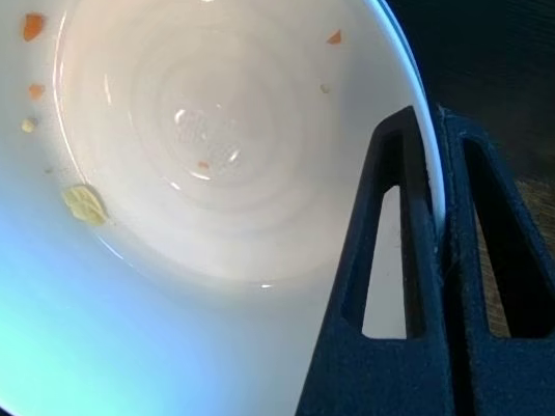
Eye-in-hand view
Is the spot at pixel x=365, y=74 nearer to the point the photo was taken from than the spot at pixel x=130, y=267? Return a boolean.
True
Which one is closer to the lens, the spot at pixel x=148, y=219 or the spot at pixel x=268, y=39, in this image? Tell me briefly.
The spot at pixel x=268, y=39 sits closer.
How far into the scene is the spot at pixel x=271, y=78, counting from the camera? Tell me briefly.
About 16.2 centimeters from the camera.
